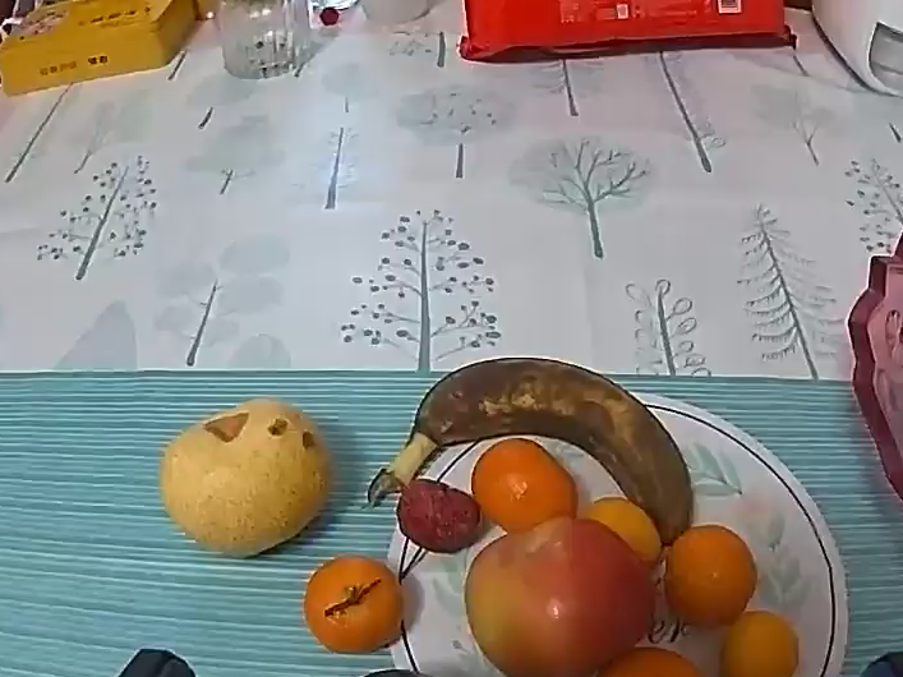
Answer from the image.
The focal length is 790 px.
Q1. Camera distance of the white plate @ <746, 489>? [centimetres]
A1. It's 36.3 centimetres away.

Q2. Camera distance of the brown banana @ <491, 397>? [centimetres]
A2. It's 35.7 centimetres away.

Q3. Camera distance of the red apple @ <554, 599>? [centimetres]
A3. It's 27.3 centimetres away.

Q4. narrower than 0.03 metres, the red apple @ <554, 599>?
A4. nope

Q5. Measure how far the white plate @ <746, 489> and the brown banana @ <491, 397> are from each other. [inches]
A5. approx 5.1 inches

